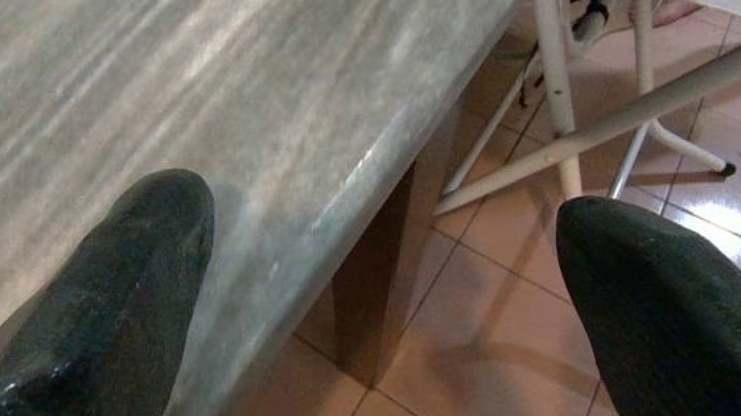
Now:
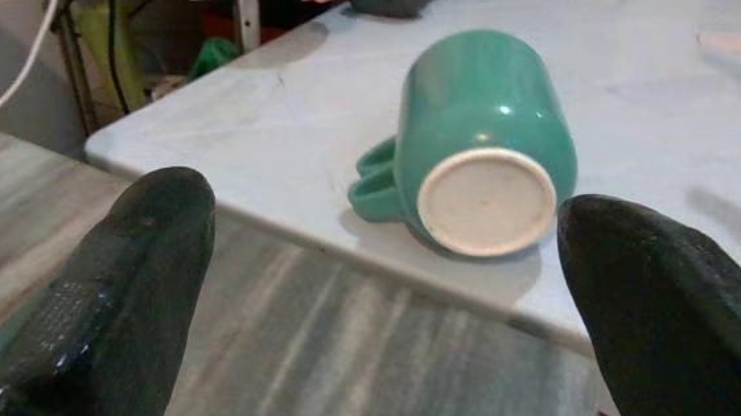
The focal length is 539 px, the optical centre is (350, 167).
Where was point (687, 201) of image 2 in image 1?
out of view
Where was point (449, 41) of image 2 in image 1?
out of view
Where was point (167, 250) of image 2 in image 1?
on the gripper
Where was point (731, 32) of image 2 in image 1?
out of view
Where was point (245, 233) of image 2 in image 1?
out of view
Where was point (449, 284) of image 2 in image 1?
out of view
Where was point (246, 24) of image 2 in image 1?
out of view
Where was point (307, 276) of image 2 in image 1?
out of view
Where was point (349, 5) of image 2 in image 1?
out of view
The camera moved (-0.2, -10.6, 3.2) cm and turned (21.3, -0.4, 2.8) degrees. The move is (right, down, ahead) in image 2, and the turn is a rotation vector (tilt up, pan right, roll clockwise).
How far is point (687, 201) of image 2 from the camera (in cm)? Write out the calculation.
Same point in image 1: out of view, so can't triangulate
Depth ≈ 27.0 cm
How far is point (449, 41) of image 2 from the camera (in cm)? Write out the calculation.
Same point in image 1: out of view, so can't triangulate
Depth ≈ 27.2 cm
